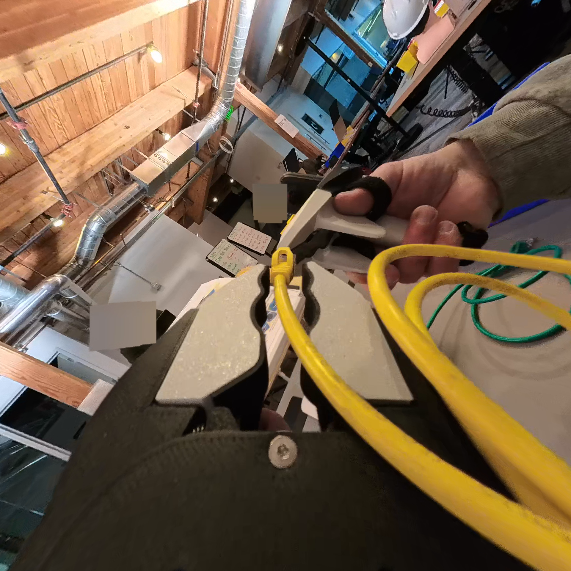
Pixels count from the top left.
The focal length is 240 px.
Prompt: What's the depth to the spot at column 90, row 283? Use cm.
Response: approximately 385.8 cm

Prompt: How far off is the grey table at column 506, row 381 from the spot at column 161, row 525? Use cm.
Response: approximately 37.5 cm

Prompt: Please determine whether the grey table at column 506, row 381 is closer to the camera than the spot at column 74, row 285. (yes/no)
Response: yes

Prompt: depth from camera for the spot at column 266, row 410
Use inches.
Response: approximately 4.6 in

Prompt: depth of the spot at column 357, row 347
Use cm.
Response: approximately 7.7 cm

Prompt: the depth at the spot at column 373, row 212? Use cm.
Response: approximately 17.8 cm

